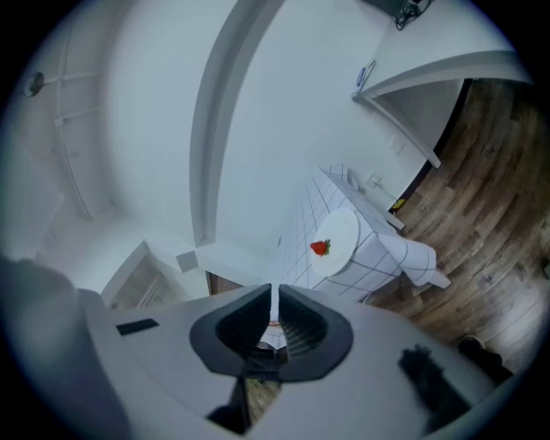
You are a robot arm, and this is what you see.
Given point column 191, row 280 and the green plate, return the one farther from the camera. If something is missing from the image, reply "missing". missing
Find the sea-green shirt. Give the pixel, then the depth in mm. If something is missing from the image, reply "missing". missing
